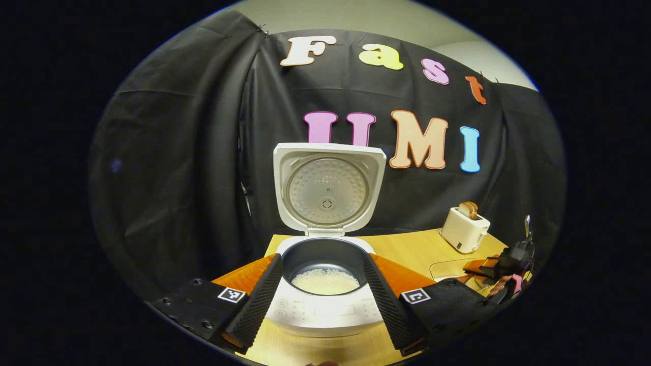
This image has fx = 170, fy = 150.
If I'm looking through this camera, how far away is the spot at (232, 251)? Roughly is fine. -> Around 0.57 metres.
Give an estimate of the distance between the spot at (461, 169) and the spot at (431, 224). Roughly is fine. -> ~0.39 metres
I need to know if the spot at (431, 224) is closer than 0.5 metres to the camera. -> no
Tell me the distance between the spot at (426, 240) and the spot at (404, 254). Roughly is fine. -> Estimated: 0.17 metres.
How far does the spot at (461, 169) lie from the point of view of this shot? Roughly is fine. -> About 0.64 metres.
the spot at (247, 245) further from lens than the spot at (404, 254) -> yes
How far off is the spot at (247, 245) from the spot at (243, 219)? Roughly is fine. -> Somewhere around 0.15 metres.
